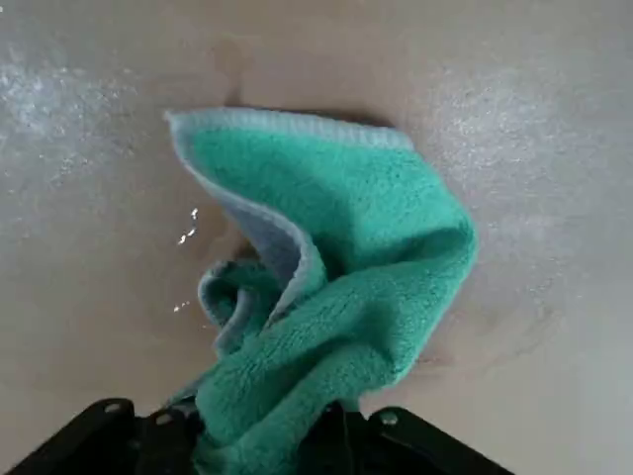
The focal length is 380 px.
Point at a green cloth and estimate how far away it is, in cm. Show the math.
Position in the image: (359, 233)
Edges: (200, 295), (466, 274)
Span in pixels = √((466 − 200)² + (295 − 274)²) = 267 px
Actual span ≈ 9.1 cm
Distance = focal length × actual span ÷ span in pixels = 380 × 9.1 ÷ 267 = 13.0 cm
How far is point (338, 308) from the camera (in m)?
0.11
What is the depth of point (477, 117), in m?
0.11
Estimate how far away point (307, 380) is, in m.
0.10
